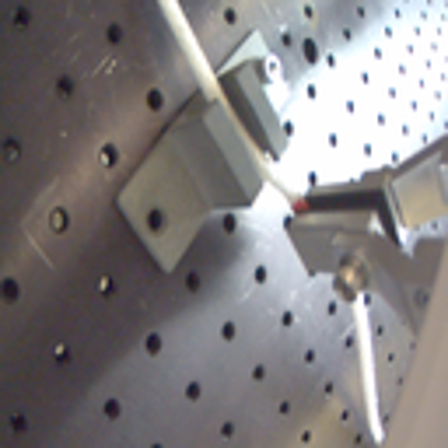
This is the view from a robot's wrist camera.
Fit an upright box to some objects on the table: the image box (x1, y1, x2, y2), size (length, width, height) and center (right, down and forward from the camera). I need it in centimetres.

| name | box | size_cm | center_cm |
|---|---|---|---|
| gray metal bracket | [217, 32, 287, 161] | [4.3, 2.9, 2.9] | [1.5, -4.3, 14.6] |

